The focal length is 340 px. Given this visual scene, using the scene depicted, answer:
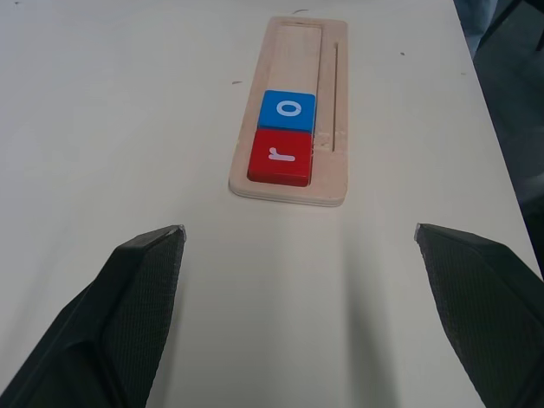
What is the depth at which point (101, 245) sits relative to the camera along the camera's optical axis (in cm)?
15.8

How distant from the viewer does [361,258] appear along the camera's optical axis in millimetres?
156

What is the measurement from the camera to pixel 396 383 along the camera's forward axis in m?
0.128

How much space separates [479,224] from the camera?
6.67 inches

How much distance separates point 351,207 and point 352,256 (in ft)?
0.090

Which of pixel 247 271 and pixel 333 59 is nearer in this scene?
pixel 247 271

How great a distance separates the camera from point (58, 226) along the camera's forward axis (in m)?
0.164

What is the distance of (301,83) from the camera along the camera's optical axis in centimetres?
22.0

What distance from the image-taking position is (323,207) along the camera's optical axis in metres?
0.171

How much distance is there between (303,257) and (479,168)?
117 mm

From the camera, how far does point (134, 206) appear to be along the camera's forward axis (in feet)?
0.557

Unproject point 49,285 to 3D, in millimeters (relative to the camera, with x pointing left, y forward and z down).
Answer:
(97, 148, 36)

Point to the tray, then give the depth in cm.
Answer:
(296,52), 24.1 cm

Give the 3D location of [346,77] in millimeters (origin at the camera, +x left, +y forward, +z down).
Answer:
(-48, 222, -83)

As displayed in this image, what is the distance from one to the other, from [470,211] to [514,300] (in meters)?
0.124

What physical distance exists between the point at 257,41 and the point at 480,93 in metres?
0.159

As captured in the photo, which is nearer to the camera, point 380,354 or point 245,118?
point 380,354
